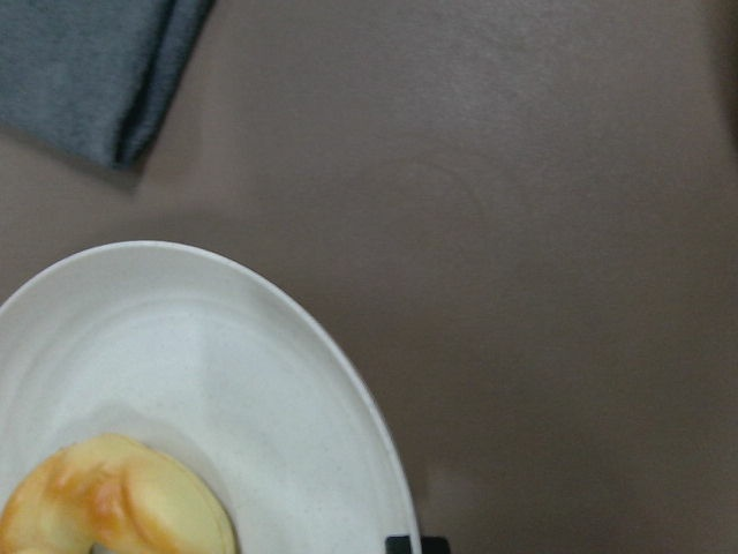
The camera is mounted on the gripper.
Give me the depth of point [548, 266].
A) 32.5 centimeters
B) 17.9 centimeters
B

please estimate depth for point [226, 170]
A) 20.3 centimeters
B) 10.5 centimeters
A

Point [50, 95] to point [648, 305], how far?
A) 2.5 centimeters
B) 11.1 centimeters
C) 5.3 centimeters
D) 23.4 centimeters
D

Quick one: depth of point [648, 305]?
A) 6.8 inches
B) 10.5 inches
A

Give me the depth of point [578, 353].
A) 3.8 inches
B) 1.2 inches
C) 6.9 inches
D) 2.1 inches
C

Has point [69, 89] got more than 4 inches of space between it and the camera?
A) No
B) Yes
B

